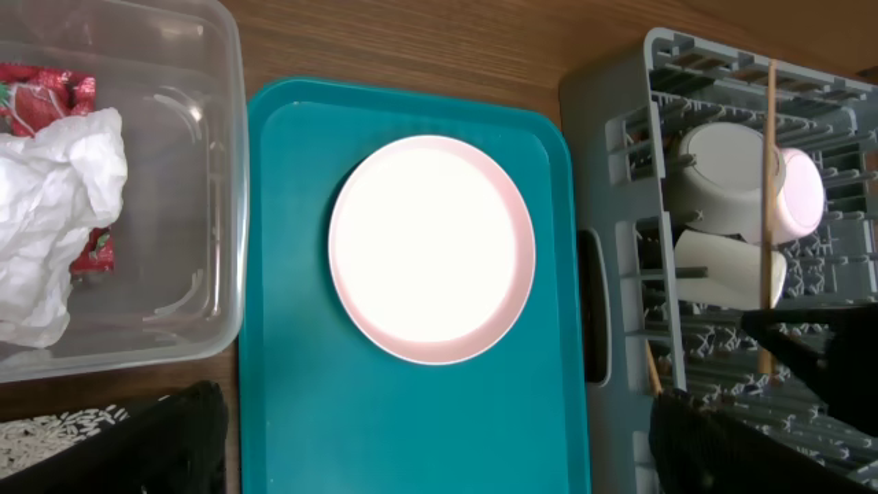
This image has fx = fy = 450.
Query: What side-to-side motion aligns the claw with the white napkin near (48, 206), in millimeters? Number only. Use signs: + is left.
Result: 201
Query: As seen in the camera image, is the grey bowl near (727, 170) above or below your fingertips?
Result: above
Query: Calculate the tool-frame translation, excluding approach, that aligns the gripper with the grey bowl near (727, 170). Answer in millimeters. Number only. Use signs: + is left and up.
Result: -271, -46
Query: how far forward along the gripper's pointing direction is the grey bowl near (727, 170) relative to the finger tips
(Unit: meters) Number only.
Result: 0.34
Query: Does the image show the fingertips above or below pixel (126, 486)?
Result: above
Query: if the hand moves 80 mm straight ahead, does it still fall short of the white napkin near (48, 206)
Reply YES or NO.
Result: YES
